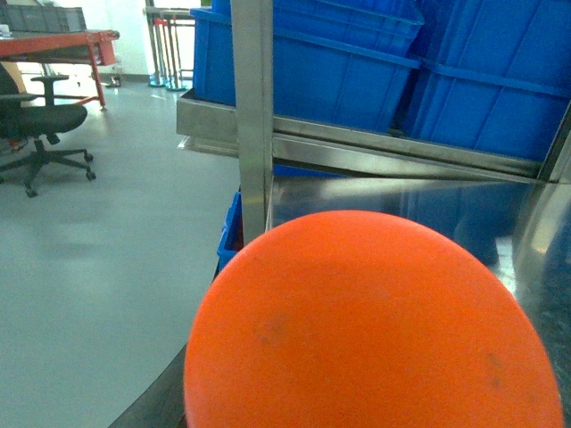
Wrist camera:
Question: Need depth of the surface at (469, 297) from the camera. Give it in mm. No need to be exact.
Answer: 66

Question: what is distance of the surface at (405, 353) to the camera
Give it in mm. No need to be exact.
Answer: 61

Question: So how far away from us is the surface at (153, 390) in this picture? Give it in mm. No need to be exact.
Answer: 76

Question: What distance is the surface at (262, 26) from the camera at? Give it in mm. No need to be exact.
Answer: 579

Question: Depth-wise, how much farther is the surface at (393, 179) than the surface at (252, 53)? Give it in mm. No need to be exact.
Answer: 125

